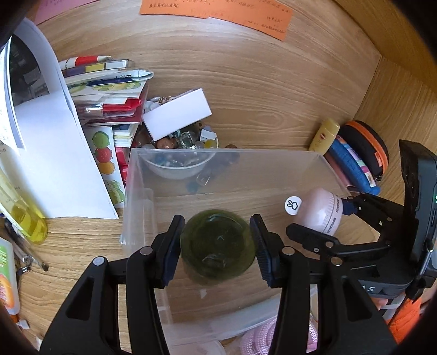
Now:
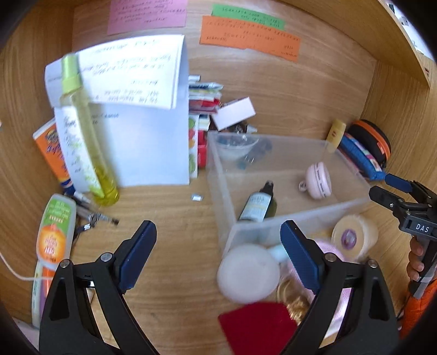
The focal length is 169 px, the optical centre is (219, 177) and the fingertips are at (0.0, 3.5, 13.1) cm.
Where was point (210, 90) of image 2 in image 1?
[131, 83]
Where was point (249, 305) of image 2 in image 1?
out of view
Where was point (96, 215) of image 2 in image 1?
[28, 257]
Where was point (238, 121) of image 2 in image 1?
[183, 126]
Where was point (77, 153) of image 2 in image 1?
out of view
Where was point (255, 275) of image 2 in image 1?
out of view
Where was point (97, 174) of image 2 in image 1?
[16, 215]
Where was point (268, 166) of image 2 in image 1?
[230, 187]
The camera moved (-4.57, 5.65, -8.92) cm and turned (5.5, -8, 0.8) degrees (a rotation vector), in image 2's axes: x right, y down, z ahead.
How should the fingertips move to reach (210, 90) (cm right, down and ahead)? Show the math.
Match in image 1: (131, 83)
Lens distortion: too large to triangulate
Estimated depth ≈ 21.8 cm
Right of the camera ≈ -1.3 cm
Down from the camera ≈ -12.4 cm
Offset = (right, down, depth) - fingertips = (-1.3, -12.4, 21.8) - (0.0, 3.5, 13.1) = (-1.3, -15.9, 8.7) cm
Would closing now pinch that exact spot? no
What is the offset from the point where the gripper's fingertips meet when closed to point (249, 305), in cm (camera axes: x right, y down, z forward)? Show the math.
Match in image 1: out of view, so can't triangulate
Estimated depth ≈ 14.0 cm
Right of the camera ≈ 3.2 cm
Down from the camera ≈ 13.7 cm
Offset = (right, down, depth) - fingertips = (3.2, 13.7, 14.0) - (0.0, 3.5, 13.1) = (3.2, 10.2, 0.9) cm
Would closing now pinch that exact spot? no
